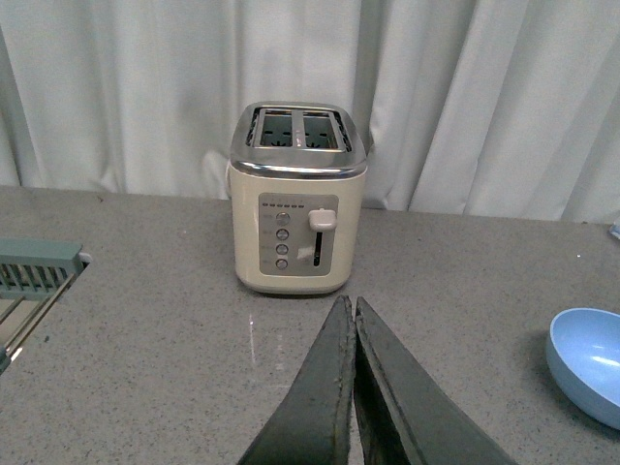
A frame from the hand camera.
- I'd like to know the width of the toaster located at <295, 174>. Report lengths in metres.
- Around 0.141 metres, I'd say.
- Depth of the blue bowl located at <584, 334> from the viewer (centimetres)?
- Maybe 43.4 centimetres.
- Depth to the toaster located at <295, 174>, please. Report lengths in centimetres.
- Somewhere near 38.8 centimetres.
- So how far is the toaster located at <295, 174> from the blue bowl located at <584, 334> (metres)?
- About 0.372 metres apart.
